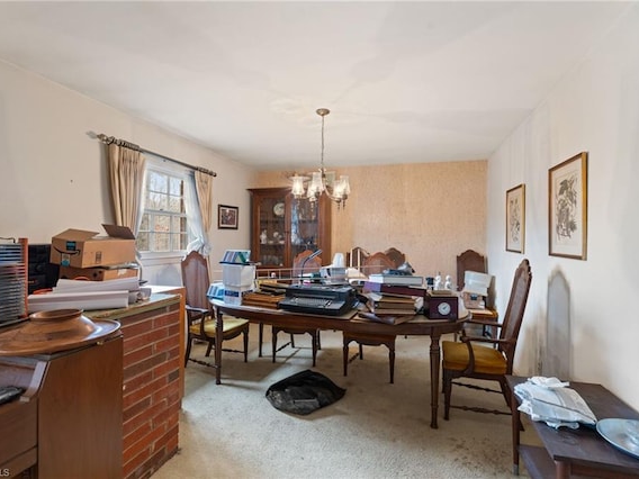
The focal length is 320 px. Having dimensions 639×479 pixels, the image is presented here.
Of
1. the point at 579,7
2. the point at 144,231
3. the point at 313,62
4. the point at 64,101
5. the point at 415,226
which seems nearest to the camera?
the point at 579,7

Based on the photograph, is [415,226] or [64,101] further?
[415,226]

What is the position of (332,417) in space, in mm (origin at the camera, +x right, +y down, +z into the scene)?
(93, 1272, 2275)

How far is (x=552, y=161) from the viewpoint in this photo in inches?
93.0

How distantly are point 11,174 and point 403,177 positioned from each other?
4326 millimetres

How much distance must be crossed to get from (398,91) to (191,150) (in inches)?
103

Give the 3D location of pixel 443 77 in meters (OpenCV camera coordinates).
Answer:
(0.87, -1.14, 2.23)

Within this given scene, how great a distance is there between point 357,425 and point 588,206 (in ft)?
6.56

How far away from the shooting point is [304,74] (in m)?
2.22

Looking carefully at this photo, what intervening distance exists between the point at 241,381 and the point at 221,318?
629 mm

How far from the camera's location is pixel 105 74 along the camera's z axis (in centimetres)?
227

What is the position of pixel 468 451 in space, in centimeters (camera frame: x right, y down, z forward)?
(90, 128, 192)

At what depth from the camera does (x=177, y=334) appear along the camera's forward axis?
187 cm

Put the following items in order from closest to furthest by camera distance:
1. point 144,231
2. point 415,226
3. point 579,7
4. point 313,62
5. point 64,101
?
point 579,7, point 313,62, point 64,101, point 144,231, point 415,226

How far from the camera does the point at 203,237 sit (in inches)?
160

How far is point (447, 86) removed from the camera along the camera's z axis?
7.76 ft

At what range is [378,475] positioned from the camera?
1726mm

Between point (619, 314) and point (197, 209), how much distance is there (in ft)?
13.1

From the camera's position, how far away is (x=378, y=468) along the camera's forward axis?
178 centimetres

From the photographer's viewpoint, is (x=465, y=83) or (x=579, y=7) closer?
(x=579, y=7)

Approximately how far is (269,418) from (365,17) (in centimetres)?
255

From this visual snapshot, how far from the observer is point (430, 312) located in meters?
2.12

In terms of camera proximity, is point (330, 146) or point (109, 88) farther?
point (330, 146)
